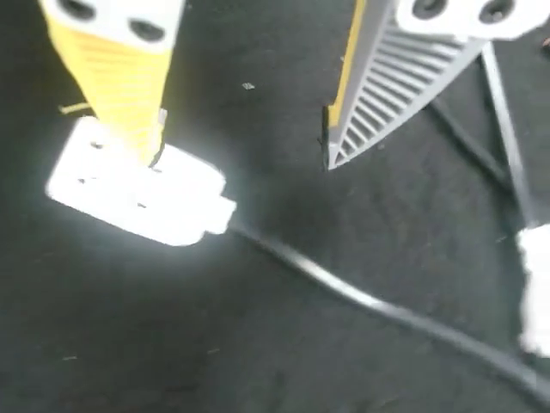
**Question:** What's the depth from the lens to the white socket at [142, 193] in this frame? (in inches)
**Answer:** 5.6 inches from the camera.

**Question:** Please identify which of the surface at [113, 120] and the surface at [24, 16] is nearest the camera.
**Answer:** Pretty sure it's the surface at [113, 120].

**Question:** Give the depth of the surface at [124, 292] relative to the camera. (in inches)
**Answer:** The surface at [124, 292] sits about 5.8 inches away.

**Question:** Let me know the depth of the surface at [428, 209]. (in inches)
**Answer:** I'd say 6.0 inches.

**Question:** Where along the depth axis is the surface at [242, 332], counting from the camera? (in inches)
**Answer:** Somewhere near 5.8 inches.

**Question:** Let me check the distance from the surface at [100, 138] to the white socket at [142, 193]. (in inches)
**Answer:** Roughly 1.0 inches.

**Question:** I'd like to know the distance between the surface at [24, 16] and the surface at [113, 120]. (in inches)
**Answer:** About 3.4 inches.

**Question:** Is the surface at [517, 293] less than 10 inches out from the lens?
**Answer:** yes

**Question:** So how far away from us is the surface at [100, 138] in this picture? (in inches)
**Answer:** Its depth is about 5.6 inches.

